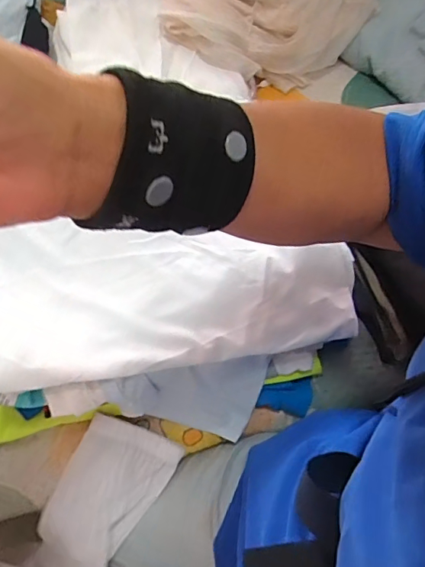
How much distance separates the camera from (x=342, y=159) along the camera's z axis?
22.4 cm

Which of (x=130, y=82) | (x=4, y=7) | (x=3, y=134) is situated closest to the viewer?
(x=3, y=134)

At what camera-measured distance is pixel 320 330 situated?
0.43 m

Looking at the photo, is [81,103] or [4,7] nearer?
[81,103]

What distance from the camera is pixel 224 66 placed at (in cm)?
65.6

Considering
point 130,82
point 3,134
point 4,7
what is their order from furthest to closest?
point 4,7 > point 130,82 > point 3,134

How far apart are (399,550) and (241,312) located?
0.23 meters

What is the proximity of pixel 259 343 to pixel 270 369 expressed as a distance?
61 mm

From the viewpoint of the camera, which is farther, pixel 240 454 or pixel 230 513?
pixel 240 454

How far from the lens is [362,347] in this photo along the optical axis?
520mm

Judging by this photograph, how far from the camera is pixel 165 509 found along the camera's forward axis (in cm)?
46.1

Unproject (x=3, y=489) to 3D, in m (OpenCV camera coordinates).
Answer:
(-0.210, 0.205, 0.470)

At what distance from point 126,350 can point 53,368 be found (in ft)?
0.20

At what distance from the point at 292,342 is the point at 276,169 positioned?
0.26m

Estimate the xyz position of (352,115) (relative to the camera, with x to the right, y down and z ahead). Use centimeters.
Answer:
(7.7, -9.3, 24.1)

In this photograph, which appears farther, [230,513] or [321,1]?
[321,1]

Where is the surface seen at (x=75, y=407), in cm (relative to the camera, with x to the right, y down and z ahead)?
(-12.2, 10.8, 40.7)

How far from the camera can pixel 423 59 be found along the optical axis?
0.66 metres

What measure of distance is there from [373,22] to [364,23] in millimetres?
19

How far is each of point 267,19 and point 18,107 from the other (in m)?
0.66

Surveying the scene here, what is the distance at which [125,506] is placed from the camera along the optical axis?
0.46m

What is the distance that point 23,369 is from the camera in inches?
14.95

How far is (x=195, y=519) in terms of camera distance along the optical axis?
18.09 inches
